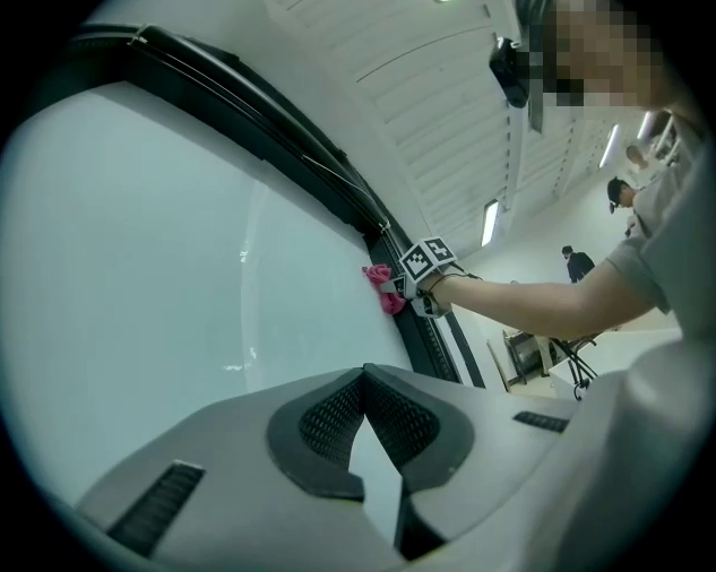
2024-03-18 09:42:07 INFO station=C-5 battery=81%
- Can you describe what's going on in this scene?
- A person is reaching out with a device on their hand, holding a pink cloth against the dark edge of a large, pale, glossy surface. The gripper's jaws are in the foreground, and other people are in the background of a bright room with a white ceiling and long lights.
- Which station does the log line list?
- The log line lists station C-5.
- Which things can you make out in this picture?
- I can see gripper jaws, a large pale panel with a dark frame, a pink cloth, patterned markers, several people, and ceiling lights.
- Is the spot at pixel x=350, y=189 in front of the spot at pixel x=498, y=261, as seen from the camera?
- Yep
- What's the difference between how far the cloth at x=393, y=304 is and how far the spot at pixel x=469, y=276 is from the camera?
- 134 millimetres
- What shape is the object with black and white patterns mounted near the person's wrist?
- Like a cube
